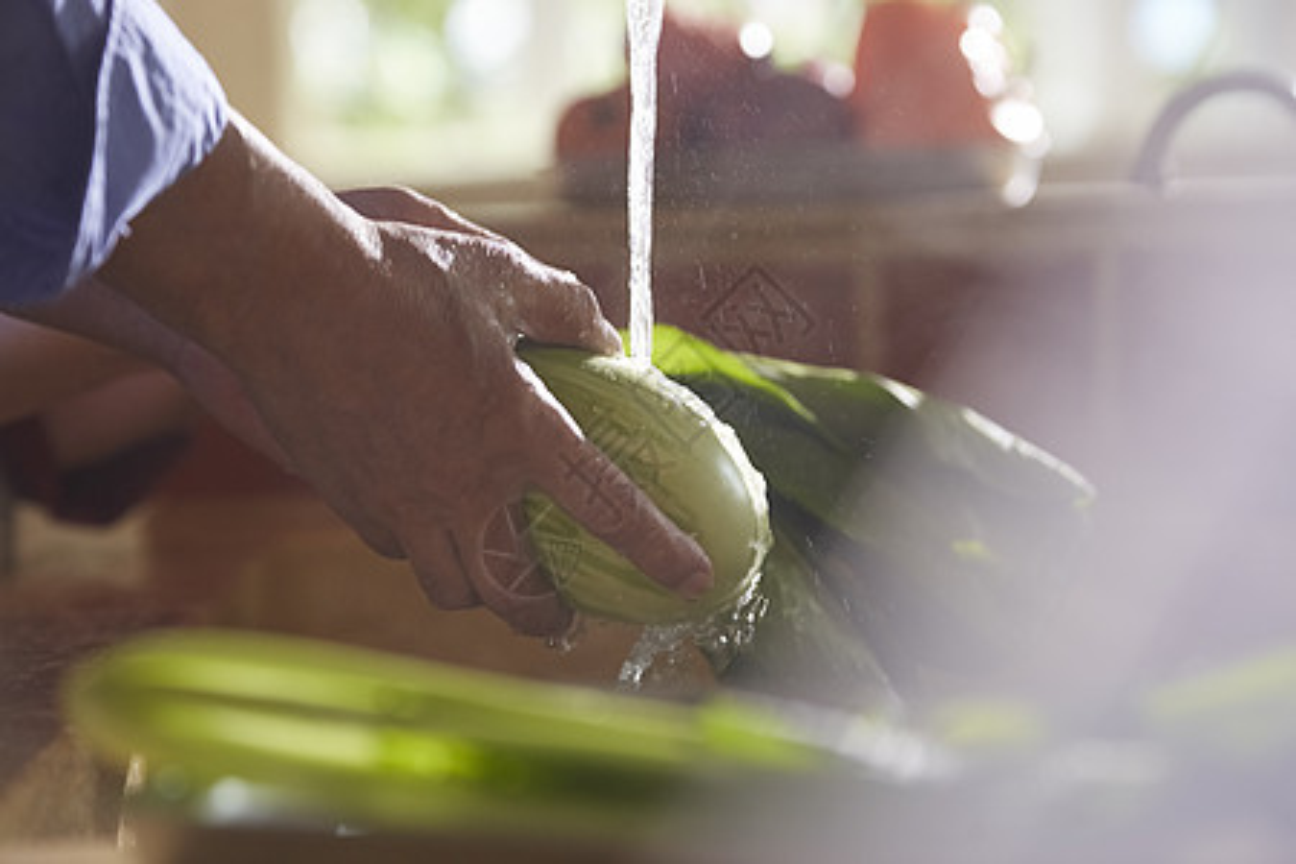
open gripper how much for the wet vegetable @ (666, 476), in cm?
Approximately 10.0 centimetres.
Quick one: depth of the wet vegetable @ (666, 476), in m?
It's about 1.016 metres away.
